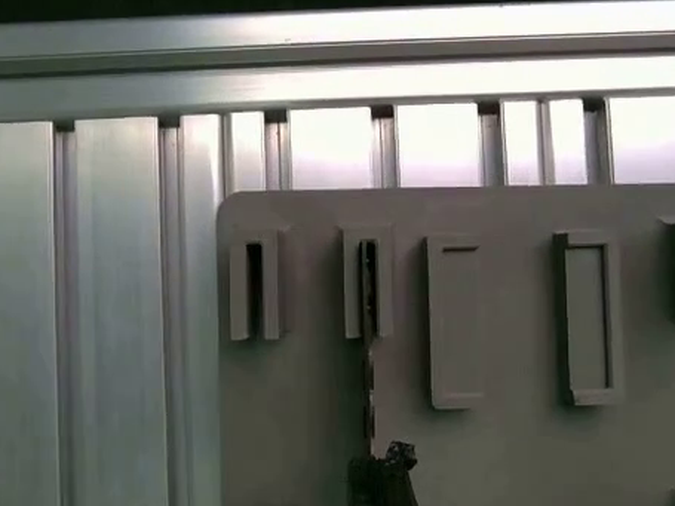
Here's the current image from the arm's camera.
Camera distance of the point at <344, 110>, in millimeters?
Roughly 214 millimeters

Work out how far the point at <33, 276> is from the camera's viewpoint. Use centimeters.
Roughly 21.3 centimeters

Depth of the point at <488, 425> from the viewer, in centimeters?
Roughly 20.8 centimeters

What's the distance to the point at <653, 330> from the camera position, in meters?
Roughly 0.208 meters

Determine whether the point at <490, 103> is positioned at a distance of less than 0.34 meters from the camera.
Yes

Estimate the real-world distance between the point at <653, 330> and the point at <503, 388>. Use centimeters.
Roughly 5.7 centimeters

